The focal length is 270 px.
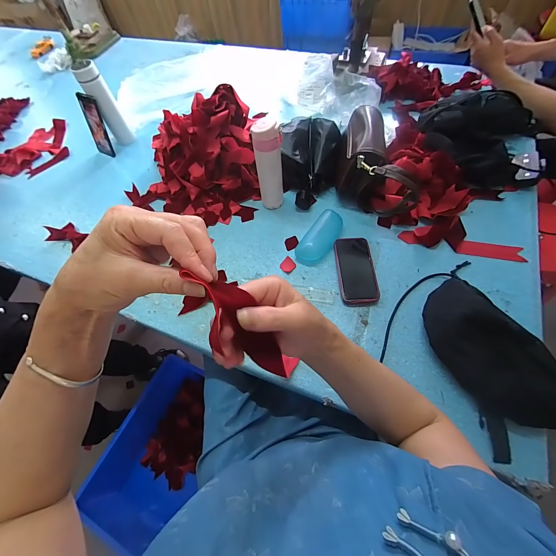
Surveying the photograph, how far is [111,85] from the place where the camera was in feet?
3.81

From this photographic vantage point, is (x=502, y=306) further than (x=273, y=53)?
No

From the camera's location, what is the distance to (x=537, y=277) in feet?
1.83

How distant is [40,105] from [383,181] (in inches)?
56.28

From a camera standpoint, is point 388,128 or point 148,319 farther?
point 388,128

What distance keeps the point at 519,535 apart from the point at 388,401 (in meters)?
0.16

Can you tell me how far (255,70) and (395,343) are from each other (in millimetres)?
1114

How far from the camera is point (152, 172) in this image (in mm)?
846

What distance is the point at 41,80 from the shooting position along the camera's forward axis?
4.064 feet

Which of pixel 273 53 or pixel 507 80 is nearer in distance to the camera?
pixel 507 80

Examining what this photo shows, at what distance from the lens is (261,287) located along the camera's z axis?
0.26 meters

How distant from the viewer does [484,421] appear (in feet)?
1.47

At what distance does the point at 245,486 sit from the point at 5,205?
3.564 feet

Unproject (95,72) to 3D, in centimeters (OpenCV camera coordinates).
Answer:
(-50.7, -57.0, 75.0)

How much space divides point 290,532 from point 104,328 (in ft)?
0.78

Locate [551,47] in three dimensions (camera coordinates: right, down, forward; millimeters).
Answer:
(863, -727, 851)

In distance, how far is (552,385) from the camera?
1.340 feet

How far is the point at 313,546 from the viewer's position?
0.21m

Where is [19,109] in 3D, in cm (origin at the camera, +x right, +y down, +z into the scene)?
(-105.4, -68.8, 109.8)

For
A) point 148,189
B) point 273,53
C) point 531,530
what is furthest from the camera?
point 273,53

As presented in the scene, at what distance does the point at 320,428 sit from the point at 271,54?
132.3cm

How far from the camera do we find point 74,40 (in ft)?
4.15

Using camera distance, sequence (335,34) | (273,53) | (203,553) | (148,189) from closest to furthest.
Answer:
(203,553) < (148,189) < (273,53) < (335,34)
